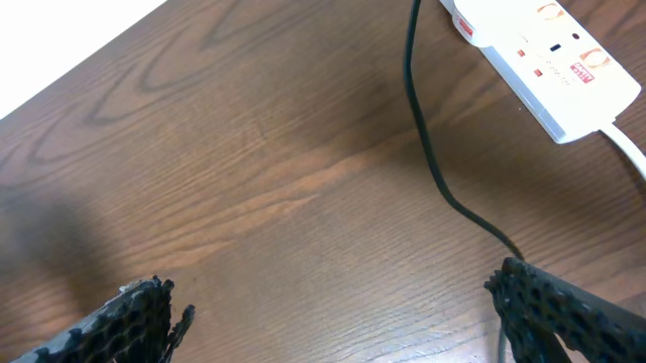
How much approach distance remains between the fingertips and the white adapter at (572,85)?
189 millimeters
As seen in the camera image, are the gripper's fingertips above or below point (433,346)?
above
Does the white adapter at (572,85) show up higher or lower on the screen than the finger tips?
higher
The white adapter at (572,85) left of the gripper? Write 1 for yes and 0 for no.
0
